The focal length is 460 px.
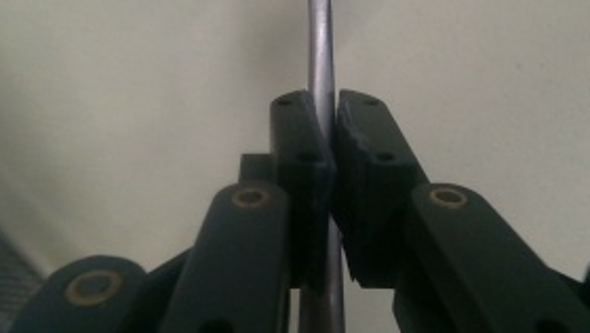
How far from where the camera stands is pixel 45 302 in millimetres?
60

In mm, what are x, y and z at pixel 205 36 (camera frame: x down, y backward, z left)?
(-42, -150, 29)

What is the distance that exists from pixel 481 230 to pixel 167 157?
0.101 m

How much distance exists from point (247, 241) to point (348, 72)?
101 mm

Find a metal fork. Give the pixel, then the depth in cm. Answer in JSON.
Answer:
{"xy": [325, 49], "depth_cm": 11.7}

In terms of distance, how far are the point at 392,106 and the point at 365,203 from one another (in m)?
0.082

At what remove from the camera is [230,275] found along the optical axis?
0.063m

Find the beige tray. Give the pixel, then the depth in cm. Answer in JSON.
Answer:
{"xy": [523, 49], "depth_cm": 17.0}

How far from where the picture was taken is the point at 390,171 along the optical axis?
8.3 centimetres

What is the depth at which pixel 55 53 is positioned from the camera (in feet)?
0.462

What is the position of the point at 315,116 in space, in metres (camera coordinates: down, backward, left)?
(-0.011, -0.103, -0.004)

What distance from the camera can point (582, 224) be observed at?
0.168 metres

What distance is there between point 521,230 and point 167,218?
12.3cm

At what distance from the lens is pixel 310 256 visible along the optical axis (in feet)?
0.292

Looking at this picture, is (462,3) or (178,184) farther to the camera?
(462,3)

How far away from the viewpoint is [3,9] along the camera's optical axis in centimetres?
13.9

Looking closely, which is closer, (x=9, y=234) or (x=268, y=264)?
(x=268, y=264)

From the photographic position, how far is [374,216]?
8.5 centimetres

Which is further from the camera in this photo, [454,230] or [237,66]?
[237,66]
